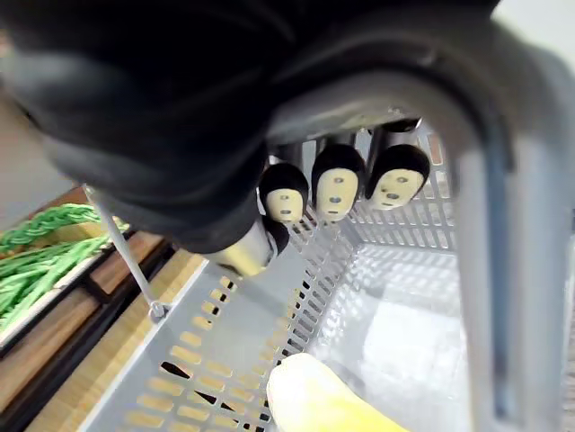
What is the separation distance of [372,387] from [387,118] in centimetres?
28.1

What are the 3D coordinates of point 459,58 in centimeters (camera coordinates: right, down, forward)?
(2.9, -2.7, 4.4)

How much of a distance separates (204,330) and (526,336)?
0.679 feet

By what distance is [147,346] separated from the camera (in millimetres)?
189

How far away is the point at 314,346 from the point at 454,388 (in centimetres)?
14.2

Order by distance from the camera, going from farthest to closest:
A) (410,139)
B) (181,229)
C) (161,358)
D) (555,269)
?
(161,358) → (410,139) → (181,229) → (555,269)

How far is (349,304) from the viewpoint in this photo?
31.9cm

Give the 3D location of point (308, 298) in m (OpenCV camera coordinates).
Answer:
(0.031, 0.084, 0.315)

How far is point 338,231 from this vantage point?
332 millimetres

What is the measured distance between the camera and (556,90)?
0.042 m

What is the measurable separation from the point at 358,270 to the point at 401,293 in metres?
0.056

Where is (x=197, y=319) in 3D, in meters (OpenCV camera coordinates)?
(-0.066, 0.072, 0.210)

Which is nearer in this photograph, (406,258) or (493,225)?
(493,225)

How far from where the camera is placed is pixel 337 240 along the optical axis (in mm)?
334

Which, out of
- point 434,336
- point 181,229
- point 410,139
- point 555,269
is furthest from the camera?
point 434,336

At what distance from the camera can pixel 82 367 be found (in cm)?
41.3

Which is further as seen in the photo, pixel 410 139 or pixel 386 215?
pixel 386 215

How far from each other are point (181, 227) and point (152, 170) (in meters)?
0.018

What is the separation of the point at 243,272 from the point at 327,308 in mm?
241

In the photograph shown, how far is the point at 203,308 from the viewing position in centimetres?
21.3

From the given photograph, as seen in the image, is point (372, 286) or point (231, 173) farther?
point (372, 286)

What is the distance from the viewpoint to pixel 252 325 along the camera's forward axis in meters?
0.253

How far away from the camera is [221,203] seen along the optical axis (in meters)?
0.067
